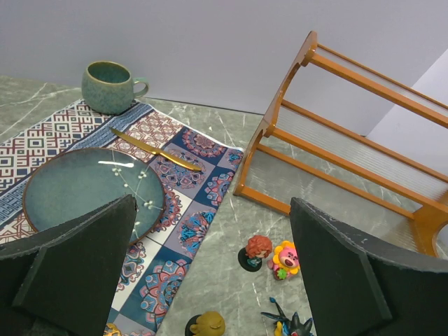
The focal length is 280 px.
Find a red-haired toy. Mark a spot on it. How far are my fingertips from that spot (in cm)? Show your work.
Where the fingertips would meet: at (212, 202), depth ≈ 14.9 cm
Red-haired toy: at (259, 248), depth ≈ 45.0 cm
Ahead = object depth − fingertip depth = 45.0 − 14.9 = 30.1 cm
Right of the fingertips ≈ 6.6 cm
Down from the fingertips ≈ 11.1 cm
Total distance = √(ahead² + right² + down²) = √(30.1² + 6.6² + 11.1²) = 32.8 cm
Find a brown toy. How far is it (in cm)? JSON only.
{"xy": [208, 323], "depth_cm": 34.6}
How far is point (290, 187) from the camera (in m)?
0.66
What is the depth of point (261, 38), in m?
0.67
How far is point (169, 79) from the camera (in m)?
0.71
